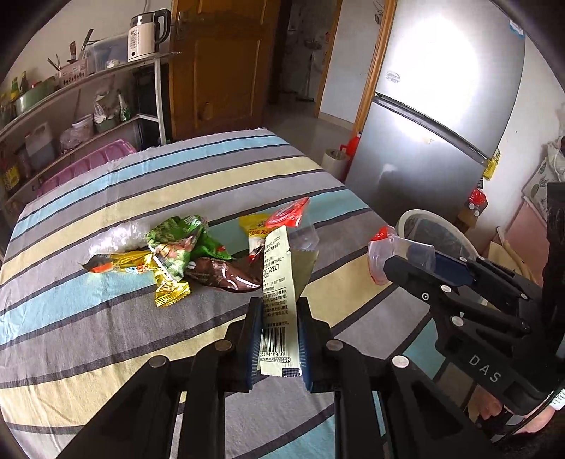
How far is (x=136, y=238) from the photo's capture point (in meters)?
0.175

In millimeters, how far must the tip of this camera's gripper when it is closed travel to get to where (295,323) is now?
30

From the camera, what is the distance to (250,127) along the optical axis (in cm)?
147.0

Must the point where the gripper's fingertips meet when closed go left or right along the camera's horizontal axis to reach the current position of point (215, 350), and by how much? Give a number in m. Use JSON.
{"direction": "left", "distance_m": 0.024}

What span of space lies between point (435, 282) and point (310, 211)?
175 millimetres

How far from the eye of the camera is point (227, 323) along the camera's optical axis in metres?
0.158

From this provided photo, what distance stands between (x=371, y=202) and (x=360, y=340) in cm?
79.7

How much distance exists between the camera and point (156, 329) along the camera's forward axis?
0.144 meters

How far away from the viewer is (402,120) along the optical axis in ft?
1.845

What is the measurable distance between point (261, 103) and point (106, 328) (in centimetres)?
172.1

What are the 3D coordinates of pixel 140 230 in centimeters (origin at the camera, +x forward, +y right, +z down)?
(17.6, -13.4, -1.6)

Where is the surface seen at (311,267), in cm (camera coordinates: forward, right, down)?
(12.0, 1.8, 1.1)

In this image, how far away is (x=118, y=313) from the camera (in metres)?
0.143

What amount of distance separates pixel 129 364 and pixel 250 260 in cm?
13.8

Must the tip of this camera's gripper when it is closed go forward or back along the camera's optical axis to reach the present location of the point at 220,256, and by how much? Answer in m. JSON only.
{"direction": "forward", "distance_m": 0.044}

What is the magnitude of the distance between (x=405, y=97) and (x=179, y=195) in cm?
75.1

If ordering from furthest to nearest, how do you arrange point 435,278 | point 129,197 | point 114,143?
1. point 114,143
2. point 129,197
3. point 435,278

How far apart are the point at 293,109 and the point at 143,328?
297.5 centimetres

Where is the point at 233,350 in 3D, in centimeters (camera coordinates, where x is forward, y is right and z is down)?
(7.3, -1.7, 3.9)

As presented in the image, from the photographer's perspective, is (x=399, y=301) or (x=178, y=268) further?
(x=399, y=301)

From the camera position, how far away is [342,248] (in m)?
0.225

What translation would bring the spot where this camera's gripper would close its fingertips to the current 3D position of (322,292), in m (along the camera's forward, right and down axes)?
(0.057, 0.038, 0.005)

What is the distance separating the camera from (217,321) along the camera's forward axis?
0.519ft

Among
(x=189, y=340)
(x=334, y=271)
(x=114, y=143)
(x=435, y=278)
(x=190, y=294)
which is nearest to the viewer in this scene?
(x=435, y=278)

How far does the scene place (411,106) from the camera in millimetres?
519

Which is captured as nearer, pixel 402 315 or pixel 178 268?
pixel 178 268

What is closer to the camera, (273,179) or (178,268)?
(178,268)
